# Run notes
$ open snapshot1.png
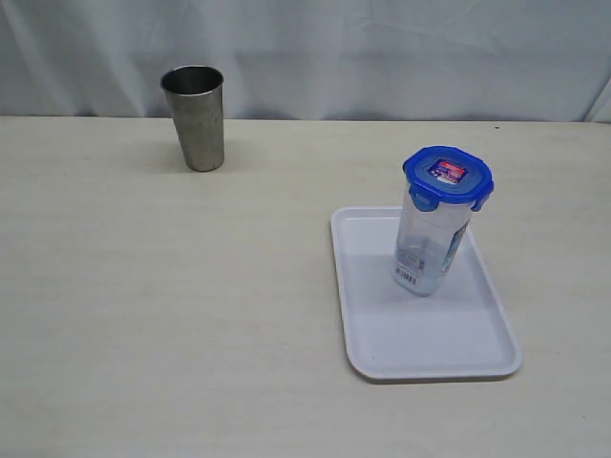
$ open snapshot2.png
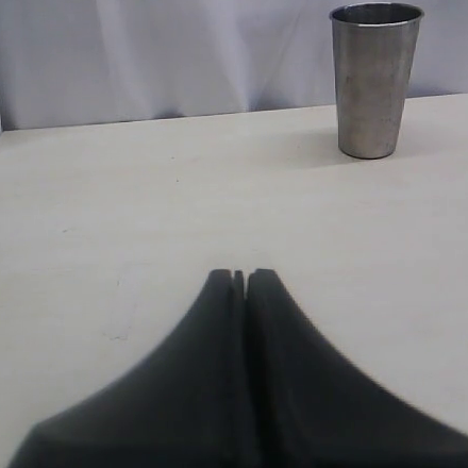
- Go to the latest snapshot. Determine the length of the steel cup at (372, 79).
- It comes to about 0.162 m.
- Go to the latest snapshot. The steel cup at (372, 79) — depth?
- Around 0.500 m.
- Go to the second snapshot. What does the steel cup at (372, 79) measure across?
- About 0.072 m, judging by the image.
